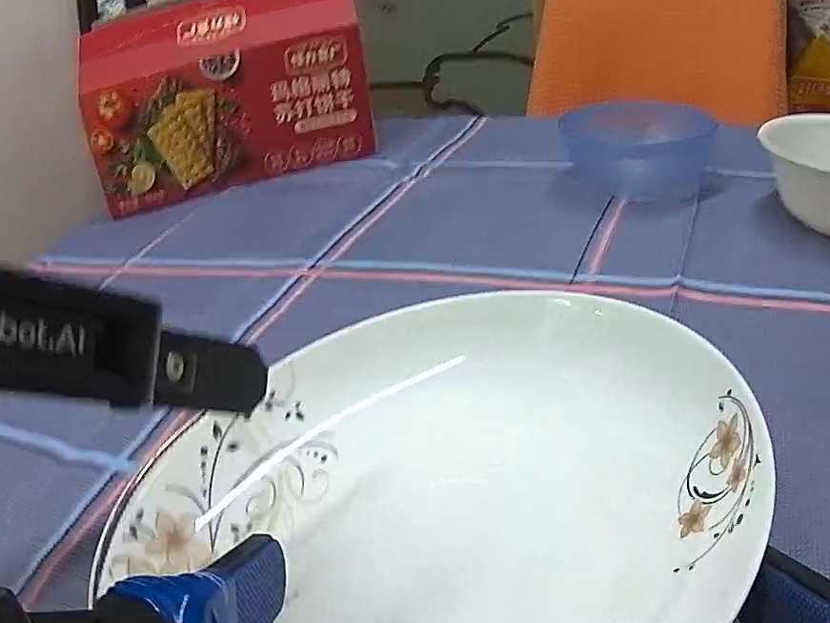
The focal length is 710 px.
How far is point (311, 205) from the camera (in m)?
0.46
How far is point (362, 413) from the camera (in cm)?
20.0
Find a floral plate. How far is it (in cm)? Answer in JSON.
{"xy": [479, 511], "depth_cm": 18.2}
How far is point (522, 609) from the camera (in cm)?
15.9
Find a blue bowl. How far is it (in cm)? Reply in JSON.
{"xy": [637, 150], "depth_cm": 38.3}
